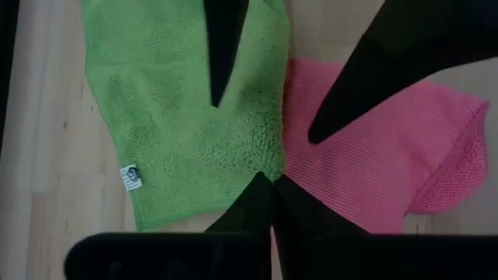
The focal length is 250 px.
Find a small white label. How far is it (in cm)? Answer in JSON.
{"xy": [130, 174], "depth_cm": 21.3}
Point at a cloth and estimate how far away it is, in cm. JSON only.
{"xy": [198, 146], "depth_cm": 18.6}
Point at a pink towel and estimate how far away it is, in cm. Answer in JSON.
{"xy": [398, 166], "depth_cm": 18.3}
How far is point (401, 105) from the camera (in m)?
0.19
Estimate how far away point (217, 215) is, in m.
0.21
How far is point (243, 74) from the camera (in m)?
0.16
